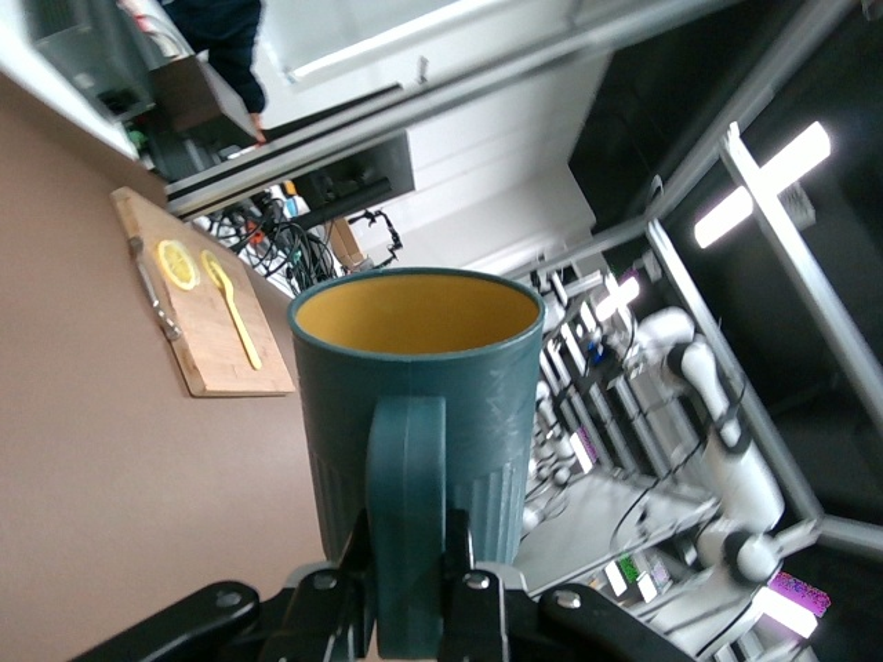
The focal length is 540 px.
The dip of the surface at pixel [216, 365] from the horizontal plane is 0°.
